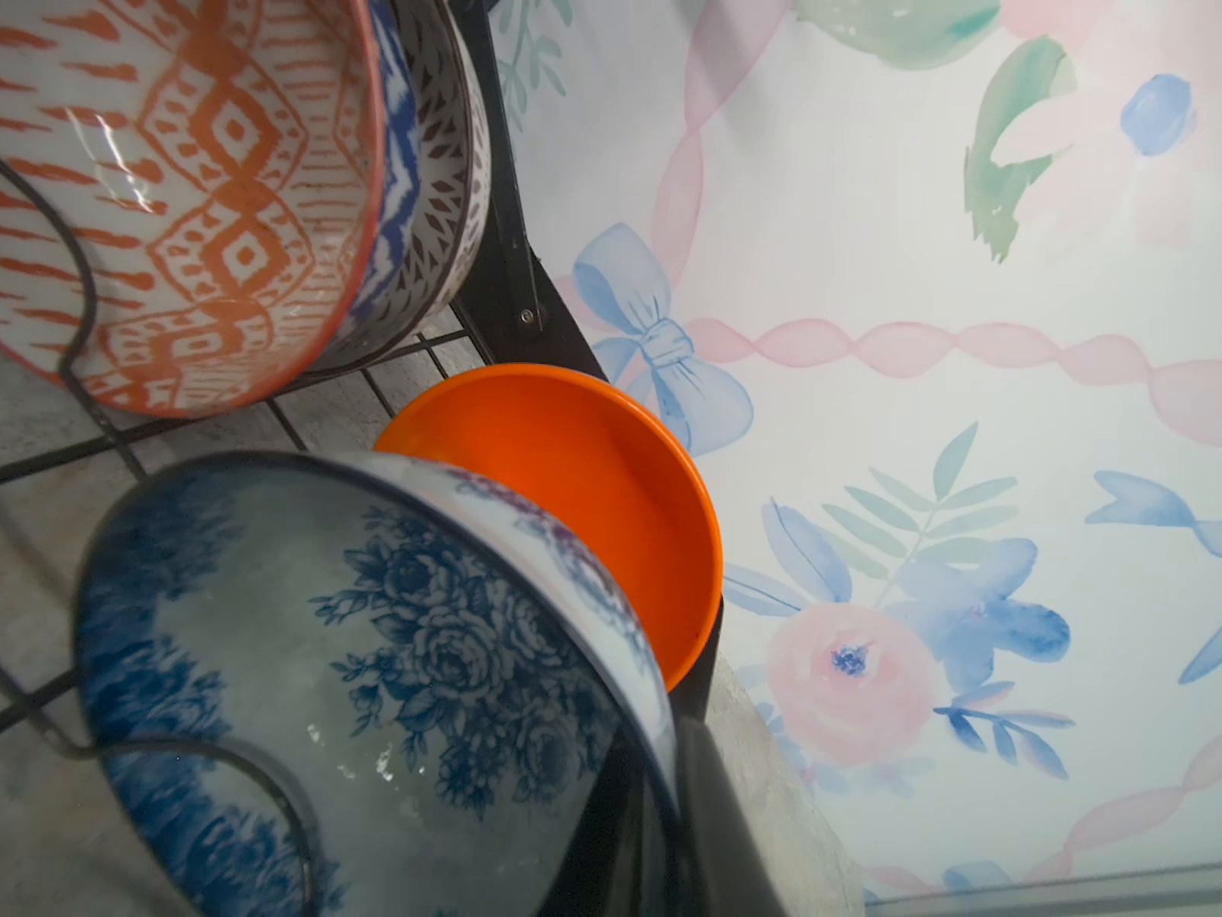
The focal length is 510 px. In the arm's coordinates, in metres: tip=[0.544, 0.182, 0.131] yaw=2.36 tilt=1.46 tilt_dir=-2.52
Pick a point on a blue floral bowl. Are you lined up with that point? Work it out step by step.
Blue floral bowl: at (353, 616)
Spot straight below the gripper: (378, 845)
Gap right in the image: about -0.039 m
Gap up in the image: about 0.028 m
Image right, in the arm's axes = (cos(yaw), sin(yaw)) = (cos(2.36), sin(2.36)) = (-0.710, 0.704)
Image up, in the arm's axes = (-sin(yaw), cos(yaw)) = (-0.704, -0.710)
Move = gap right * image right + gap up * image up = -0.039 * (-0.710, 0.704) + 0.028 * (-0.704, -0.710) = (0.008, -0.047) m
Goal = tip + move = (0.544, 0.182) + (0.008, -0.047) = (0.552, 0.135) m
Length of the move = sqrt(0.008^2 + (-0.047)^2) = 0.048 m
Lined up (within 0.02 m)? 0.048 >= 0.02, so no
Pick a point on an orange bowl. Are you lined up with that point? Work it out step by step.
Orange bowl: at (541, 428)
Spot straight below the gripper: (378, 845)
Gap right in the image: about -0.029 m (measured parallel to the ground, though from here the point appears right of the landing spot)
Gap up in the image: about 0.086 m
Image right, in the arm's axes = (cos(yaw), sin(yaw)) = (cos(2.36), sin(2.36)) = (-0.710, 0.704)
Image up, in the arm's axes = (-sin(yaw), cos(yaw)) = (-0.704, -0.710)
Move = gap right * image right + gap up * image up = -0.029 * (-0.710, 0.704) + 0.086 * (-0.704, -0.710) = (-0.040, -0.081) m
Goal = tip + move = (0.544, 0.182) + (-0.040, -0.081) = (0.504, 0.101) m
Length of the move = sqrt((-0.040)^2 + (-0.081)^2) = 0.090 m
Lined up (within 0.02 m)? 0.090 >= 0.02, so no
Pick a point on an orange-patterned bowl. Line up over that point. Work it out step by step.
Orange-patterned bowl: at (190, 122)
Spot straight below the gripper: (378, 845)
Gap right in the image: about -0.140 m
Gap up in the image: about 0.116 m
Image right, in the arm's axes = (cos(yaw), sin(yaw)) = (cos(2.36), sin(2.36)) = (-0.710, 0.704)
Image up, in the arm's axes = (-sin(yaw), cos(yaw)) = (-0.704, -0.710)
Move = gap right * image right + gap up * image up = -0.140 * (-0.710, 0.704) + 0.116 * (-0.704, -0.710) = (0.018, -0.181) m
Goal = tip + move = (0.544, 0.182) + (0.018, -0.181) = (0.562, 0.001) m
Length of the move = sqrt(0.018^2 + (-0.181)^2) = 0.182 m
Lined up already (within 0.02 m)? 0.182 >= 0.02, so no
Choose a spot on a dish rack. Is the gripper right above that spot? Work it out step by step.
Dish rack: at (515, 322)
Spot straight below the gripper: (378, 845)
Gap right in the image: about -0.040 m (measured parallel to the ground, though from here the point appears right of the landing spot)
Gap up in the image: about 0.171 m
Image right, in the arm's axes = (cos(yaw), sin(yaw)) = (cos(2.36), sin(2.36)) = (-0.710, 0.704)
Image up, in the arm's axes = (-sin(yaw), cos(yaw)) = (-0.704, -0.710)
Move = gap right * image right + gap up * image up = -0.040 * (-0.710, 0.704) + 0.171 * (-0.704, -0.710) = (-0.092, -0.150) m
Goal = tip + move = (0.544, 0.182) + (-0.092, -0.150) = (0.452, 0.032) m
Length of the move = sqrt((-0.092)^2 + (-0.150)^2) = 0.176 m
Lined up (within 0.02 m)? 0.176 >= 0.02, so no
